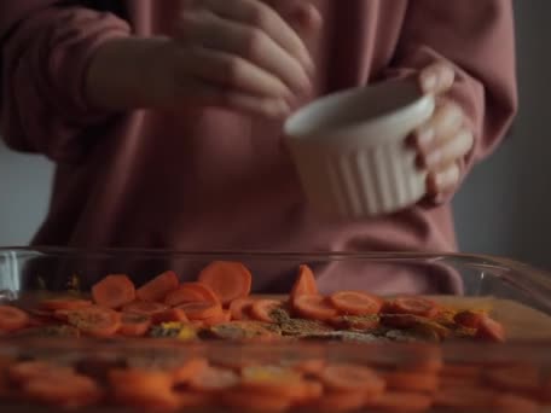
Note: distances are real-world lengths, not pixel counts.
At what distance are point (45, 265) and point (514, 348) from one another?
33 cm

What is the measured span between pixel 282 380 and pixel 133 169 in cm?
35

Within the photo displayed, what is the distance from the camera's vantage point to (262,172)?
0.60 meters

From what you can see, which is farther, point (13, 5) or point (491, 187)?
point (491, 187)

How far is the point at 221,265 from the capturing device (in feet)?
1.68

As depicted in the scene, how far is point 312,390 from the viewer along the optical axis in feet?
0.98

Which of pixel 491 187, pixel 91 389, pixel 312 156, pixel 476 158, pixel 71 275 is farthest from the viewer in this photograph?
pixel 491 187

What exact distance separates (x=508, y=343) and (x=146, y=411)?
0.14 meters

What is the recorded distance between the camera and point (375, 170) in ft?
1.31

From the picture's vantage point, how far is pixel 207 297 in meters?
0.48

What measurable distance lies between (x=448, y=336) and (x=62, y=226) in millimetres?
340

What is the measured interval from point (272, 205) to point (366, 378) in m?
0.30

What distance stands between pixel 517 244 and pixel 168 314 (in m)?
0.80

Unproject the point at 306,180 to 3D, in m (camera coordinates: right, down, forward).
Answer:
(0.02, -0.01, 0.42)

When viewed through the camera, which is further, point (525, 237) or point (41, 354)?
point (525, 237)

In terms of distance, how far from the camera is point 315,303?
1.58 ft

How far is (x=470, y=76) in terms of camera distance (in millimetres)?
607

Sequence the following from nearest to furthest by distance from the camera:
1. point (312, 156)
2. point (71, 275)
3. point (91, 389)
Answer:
point (91, 389)
point (312, 156)
point (71, 275)

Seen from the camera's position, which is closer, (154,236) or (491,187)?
(154,236)

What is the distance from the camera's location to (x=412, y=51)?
0.62 m

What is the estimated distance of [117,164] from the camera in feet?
1.95

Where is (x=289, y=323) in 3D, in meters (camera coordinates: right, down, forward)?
(0.01, 0.07, 0.46)

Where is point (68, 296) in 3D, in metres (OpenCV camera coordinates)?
(-0.13, 0.06, 0.51)
